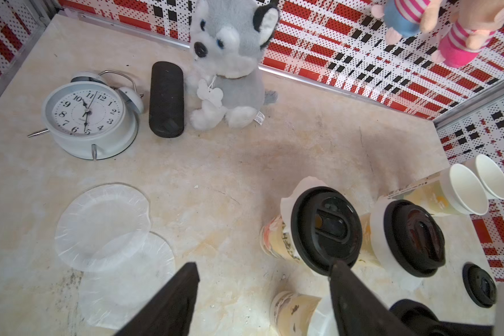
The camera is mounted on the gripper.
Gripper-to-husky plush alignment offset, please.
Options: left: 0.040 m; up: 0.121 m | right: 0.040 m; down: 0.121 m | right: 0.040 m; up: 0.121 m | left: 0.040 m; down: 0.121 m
left: 0.040 m; up: 0.121 m
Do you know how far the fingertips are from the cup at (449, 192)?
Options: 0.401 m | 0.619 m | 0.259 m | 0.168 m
0.401 m
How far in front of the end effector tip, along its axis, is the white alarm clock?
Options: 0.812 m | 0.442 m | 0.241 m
0.241 m
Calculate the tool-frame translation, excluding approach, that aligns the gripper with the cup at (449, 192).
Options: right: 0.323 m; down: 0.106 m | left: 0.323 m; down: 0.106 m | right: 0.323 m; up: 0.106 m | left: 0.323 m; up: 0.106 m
right: 0.323 m; down: 0.106 m
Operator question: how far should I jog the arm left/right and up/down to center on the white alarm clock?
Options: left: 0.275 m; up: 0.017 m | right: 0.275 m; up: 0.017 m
left: 0.275 m; up: 0.017 m
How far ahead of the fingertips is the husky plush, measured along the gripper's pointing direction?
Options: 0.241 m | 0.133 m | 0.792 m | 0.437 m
0.241 m
